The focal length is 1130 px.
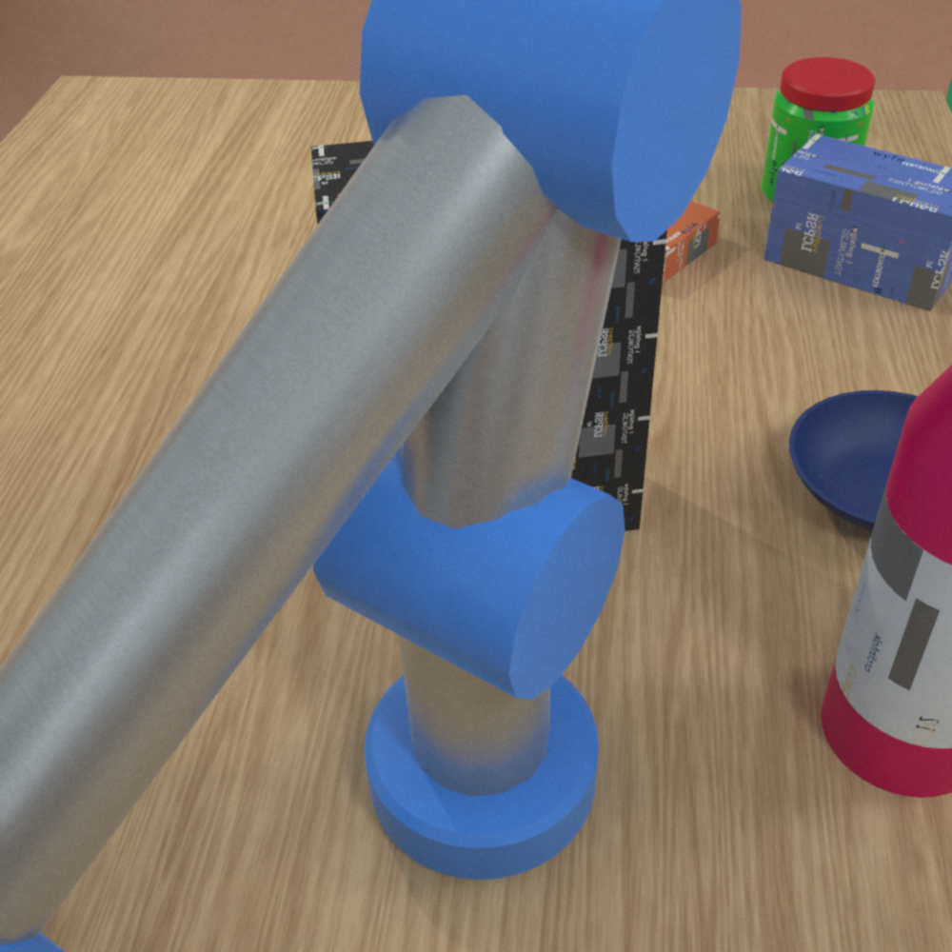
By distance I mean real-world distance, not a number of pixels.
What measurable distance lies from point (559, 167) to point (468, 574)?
140 mm

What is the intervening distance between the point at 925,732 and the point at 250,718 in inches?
12.46

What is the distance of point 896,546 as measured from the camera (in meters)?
0.444

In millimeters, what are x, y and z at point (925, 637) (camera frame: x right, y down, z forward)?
(180, 65, 452)

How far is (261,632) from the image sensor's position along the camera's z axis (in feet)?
1.187

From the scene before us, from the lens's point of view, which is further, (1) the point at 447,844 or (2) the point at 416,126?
(1) the point at 447,844

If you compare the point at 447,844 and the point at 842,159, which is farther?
the point at 842,159

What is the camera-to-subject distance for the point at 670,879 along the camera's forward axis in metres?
0.494

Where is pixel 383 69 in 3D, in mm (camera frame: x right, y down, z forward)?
(-28, -121, 335)

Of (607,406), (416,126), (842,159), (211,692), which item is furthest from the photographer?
(842,159)

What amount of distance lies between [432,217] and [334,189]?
189mm

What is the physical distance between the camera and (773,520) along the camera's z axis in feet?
2.143

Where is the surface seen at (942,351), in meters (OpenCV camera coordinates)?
(0.317, -0.084, 0.765)

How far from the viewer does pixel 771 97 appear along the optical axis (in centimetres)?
105.9

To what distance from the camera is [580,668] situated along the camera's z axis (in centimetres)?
58.0

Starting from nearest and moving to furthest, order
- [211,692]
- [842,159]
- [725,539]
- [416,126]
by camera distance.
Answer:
1. [416,126]
2. [211,692]
3. [725,539]
4. [842,159]

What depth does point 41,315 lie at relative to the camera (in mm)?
833

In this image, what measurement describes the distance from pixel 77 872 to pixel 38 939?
0.097 ft

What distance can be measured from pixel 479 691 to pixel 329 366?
0.165 metres

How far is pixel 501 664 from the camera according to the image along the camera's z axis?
15.17 inches

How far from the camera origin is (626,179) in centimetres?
31.7

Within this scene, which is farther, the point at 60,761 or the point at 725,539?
the point at 725,539

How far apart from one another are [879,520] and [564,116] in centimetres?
23.7
